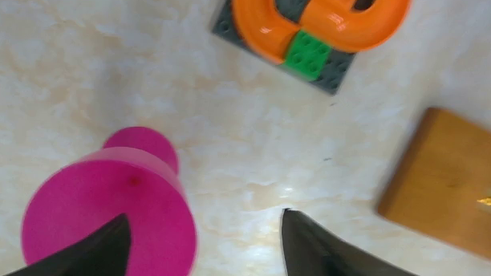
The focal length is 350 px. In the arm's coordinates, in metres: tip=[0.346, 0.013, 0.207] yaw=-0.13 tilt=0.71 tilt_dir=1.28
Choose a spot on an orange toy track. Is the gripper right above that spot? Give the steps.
Orange toy track: pixel (352, 30)
Where the gripper would land: (182, 162)
Offset right in the picture ~ 0.141 m
Offset up in the picture ~ 0.116 m
Picture right, in the arm's axes = (cos(yaw), sin(yaw)) = (cos(-0.13), sin(-0.13)) = (0.992, -0.130)
Picture up, in the arm's axes = (-sin(yaw), cos(yaw)) = (0.130, 0.992)
Move = offset right * picture right + offset up * picture up = 0.141 * (0.992, -0.130) + 0.116 * (0.130, 0.992) = (0.155, 0.097) m
New position = tip + move = (0.346, 0.013) + (0.155, 0.097) = (0.501, 0.110) m
Distance to move = sqrt(0.155**2 + 0.097**2) = 0.183 m
Lined up (within 0.02 m)? 0.183 >= 0.02, so no
